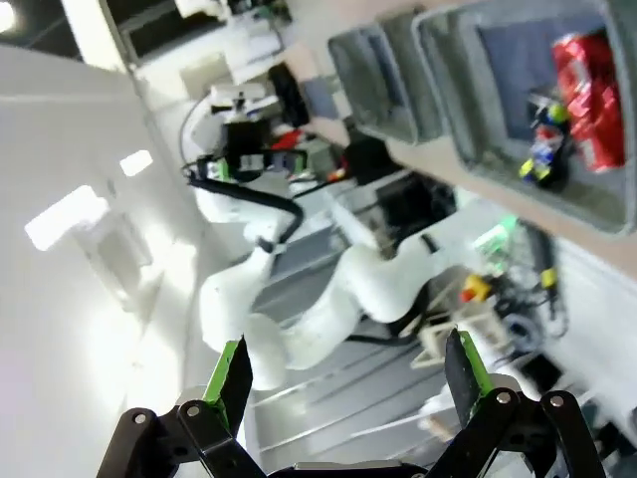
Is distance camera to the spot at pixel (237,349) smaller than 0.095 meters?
no

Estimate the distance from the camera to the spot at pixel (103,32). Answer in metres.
about 4.39 meters

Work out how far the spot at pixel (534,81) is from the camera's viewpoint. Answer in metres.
about 0.33 meters

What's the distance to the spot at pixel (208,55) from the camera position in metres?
about 5.07 meters

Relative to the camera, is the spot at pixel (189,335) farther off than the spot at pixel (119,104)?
no

